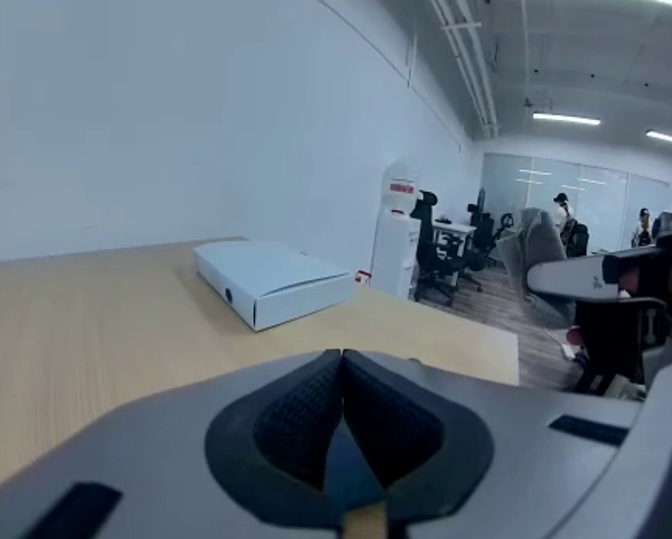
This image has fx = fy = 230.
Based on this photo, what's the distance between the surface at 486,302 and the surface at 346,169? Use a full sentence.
The Euclidean distance from the surface at 486,302 to the surface at 346,169 measures 6.8 feet.

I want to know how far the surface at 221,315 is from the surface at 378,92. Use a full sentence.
From the surface at 221,315 to the surface at 378,92 it is 6.0 feet.

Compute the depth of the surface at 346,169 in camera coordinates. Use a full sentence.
In camera coordinates, the surface at 346,169 has a depth of 4.6 feet.

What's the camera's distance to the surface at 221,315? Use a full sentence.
Along the camera's viewing axis, the surface at 221,315 is 1.3 feet out.

